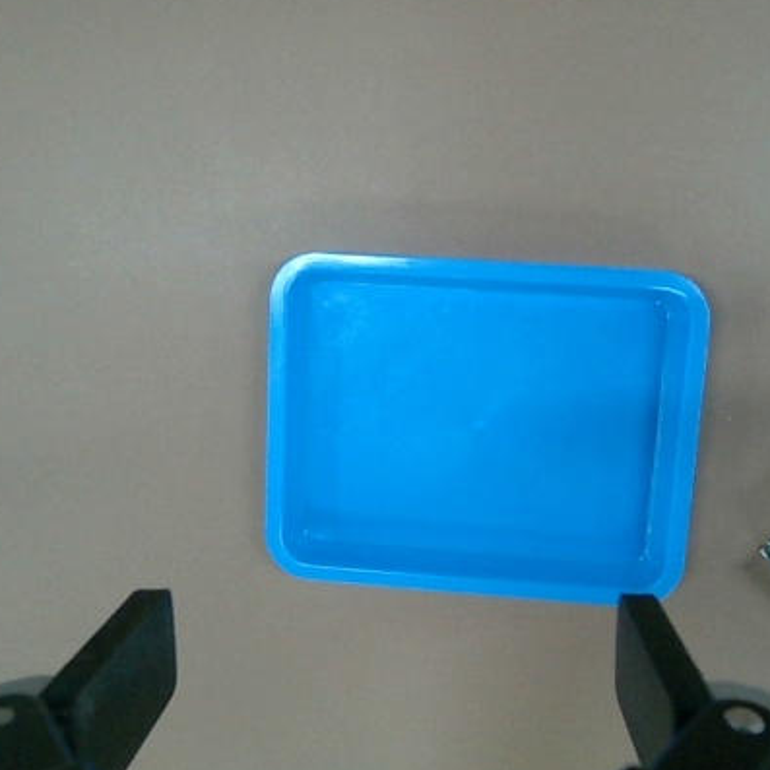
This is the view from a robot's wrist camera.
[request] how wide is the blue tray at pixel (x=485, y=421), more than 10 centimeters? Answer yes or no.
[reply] Yes.
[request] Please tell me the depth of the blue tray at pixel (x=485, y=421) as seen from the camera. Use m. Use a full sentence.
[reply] The estimated depth of the blue tray at pixel (x=485, y=421) from the camera is 0.613 meters.
